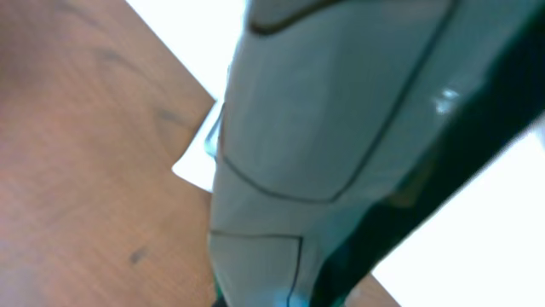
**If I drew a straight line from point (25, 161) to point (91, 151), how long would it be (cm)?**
6.5cm.

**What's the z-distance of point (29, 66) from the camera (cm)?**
34.1cm.

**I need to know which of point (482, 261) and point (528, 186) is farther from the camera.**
Point (482, 261).

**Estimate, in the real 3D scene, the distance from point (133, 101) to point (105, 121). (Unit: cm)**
5.0cm.

